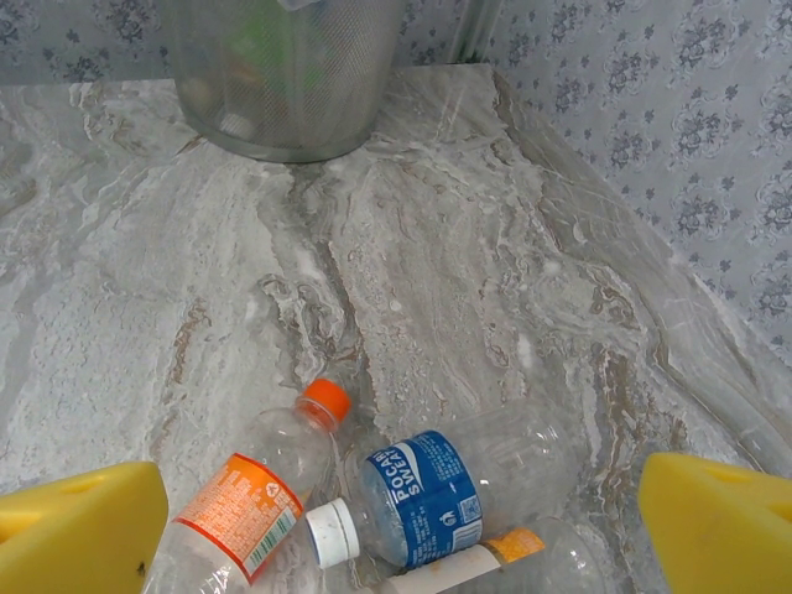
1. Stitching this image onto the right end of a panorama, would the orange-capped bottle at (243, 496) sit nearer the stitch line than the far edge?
Yes
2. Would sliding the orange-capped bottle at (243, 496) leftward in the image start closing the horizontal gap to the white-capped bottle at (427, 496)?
No
